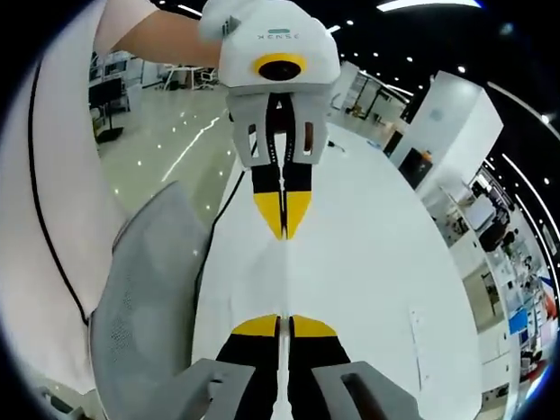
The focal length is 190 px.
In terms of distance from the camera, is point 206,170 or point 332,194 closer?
point 332,194

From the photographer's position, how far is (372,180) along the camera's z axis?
37.53 inches

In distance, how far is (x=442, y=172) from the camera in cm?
193.1

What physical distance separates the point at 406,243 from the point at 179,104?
5232 mm

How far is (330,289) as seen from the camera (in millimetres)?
420

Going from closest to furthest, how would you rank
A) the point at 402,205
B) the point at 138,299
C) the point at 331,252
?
the point at 138,299
the point at 331,252
the point at 402,205

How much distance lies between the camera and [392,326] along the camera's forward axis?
376mm

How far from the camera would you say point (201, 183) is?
7.144 feet

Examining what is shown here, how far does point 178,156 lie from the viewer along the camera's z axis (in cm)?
240.1

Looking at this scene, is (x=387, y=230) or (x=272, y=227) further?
(x=387, y=230)

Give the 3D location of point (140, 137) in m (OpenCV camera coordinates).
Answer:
(-2.444, -1.344, 2.519)

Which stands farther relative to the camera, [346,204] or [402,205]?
[402,205]

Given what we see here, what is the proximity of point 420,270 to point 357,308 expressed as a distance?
0.394 metres

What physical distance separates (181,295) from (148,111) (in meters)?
4.759

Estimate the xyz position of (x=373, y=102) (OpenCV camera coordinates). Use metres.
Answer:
(3.046, -3.661, 5.030)

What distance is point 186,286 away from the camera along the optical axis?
1.088 ft

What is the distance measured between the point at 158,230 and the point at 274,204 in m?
0.260

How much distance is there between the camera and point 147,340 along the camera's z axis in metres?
0.184

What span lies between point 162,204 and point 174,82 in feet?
20.326

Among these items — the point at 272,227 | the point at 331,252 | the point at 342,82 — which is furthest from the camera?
the point at 342,82

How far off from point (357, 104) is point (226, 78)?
6.747 m

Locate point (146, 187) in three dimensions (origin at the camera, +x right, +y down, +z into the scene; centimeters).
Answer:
(-159.0, -29.9, 185.3)

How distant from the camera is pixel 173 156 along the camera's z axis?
7.765 ft
